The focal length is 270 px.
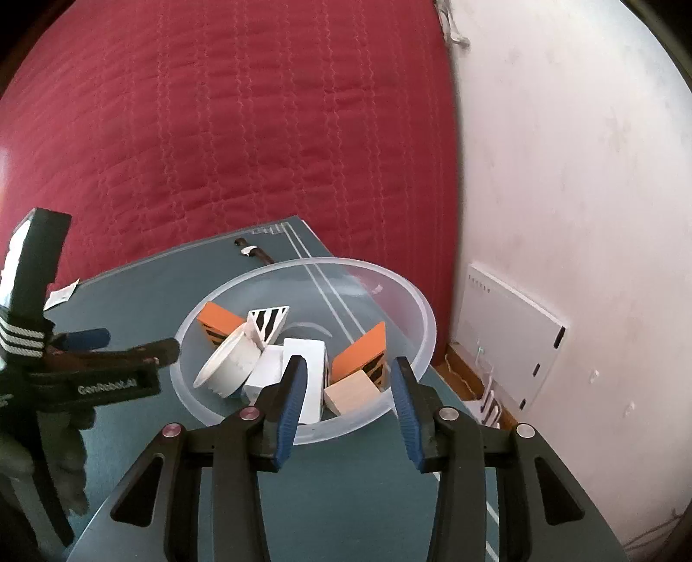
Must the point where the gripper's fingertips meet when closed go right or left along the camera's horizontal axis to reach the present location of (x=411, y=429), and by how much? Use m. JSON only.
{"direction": "right", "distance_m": 0.019}

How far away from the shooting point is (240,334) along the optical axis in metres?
0.178

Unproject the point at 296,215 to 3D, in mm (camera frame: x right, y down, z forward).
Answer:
(-125, -190, 620)

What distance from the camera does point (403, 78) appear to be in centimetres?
53.0

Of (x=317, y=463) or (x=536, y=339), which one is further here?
(x=536, y=339)

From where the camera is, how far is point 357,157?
601mm

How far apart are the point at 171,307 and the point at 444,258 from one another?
30.57 inches

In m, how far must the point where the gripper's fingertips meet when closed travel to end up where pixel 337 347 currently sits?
0.104

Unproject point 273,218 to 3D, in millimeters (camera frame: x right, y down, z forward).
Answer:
(-178, -181, 606)

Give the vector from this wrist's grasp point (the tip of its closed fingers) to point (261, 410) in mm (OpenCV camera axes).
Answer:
(-30, 1, -51)

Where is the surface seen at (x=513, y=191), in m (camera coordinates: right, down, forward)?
(0.435, -0.271, 0.570)

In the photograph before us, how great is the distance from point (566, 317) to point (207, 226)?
901 mm

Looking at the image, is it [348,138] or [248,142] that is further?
[348,138]

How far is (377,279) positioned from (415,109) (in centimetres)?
59.2

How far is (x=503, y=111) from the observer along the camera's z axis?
1.609 ft

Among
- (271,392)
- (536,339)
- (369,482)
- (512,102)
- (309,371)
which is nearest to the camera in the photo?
(271,392)

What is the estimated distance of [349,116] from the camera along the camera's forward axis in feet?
1.790

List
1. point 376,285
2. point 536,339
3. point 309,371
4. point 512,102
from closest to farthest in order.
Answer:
point 309,371, point 376,285, point 512,102, point 536,339

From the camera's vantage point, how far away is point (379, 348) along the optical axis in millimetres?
175

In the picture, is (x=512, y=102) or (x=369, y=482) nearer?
(x=369, y=482)

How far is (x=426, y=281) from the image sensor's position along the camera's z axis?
84.5 centimetres

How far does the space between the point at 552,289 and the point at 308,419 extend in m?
0.659

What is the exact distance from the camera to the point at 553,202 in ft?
1.518

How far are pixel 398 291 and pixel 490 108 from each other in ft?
2.191

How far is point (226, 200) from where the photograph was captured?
1.802 feet

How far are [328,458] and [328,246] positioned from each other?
580mm

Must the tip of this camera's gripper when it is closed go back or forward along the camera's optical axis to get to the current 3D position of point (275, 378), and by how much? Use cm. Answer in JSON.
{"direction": "forward", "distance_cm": 4.3}
